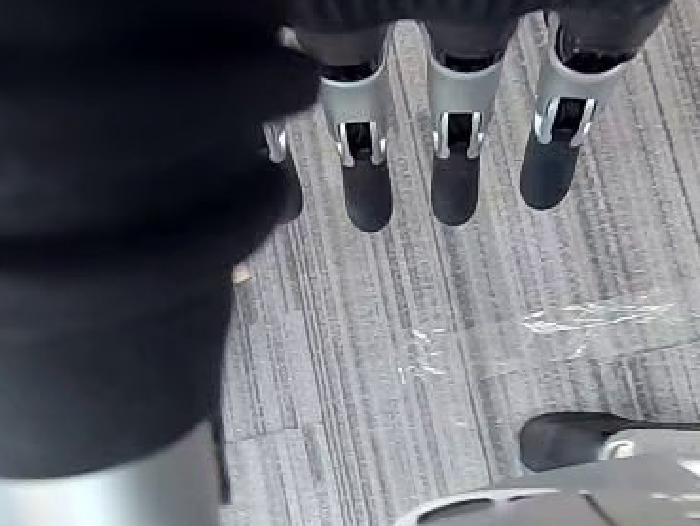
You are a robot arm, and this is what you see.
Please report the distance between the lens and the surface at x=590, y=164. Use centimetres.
58.3 centimetres.

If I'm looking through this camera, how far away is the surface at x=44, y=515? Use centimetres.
6.3 centimetres.

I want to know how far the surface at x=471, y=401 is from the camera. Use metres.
0.578 metres.

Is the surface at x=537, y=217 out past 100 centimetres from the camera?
No.

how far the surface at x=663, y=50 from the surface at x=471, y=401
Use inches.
15.5 inches.

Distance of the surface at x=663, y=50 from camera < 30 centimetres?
No.

